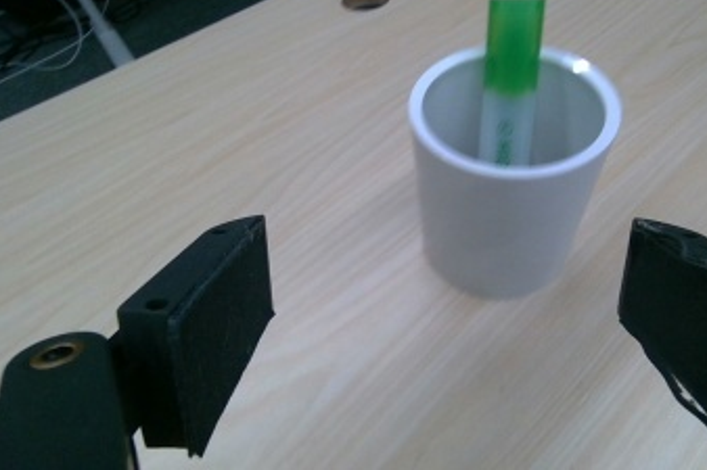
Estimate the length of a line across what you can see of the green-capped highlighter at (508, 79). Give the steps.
Physical span ≈ 2.3 cm
Edge pixels: (485, 78), (535, 82)
Span in the image = √((535 - 485)² + (82 - 78)²) = 50 px
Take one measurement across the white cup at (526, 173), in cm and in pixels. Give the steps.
Physical span ≈ 7.2 cm
Edge pixels: (417, 173), (597, 173)
Span in the image = 597 - 417 = 180 px
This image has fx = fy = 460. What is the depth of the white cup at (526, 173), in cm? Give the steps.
Distance = focal length · physical span / span in the image = 460 · 7.2 / 180 = 18.4 cm
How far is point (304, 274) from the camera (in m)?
0.257
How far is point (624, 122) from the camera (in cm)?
31.4
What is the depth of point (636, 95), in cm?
33.1
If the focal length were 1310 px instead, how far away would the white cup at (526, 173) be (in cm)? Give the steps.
Distance = focal length · physical span / span in the image = 1310 · 7.2 / 180 = 52.4 cm
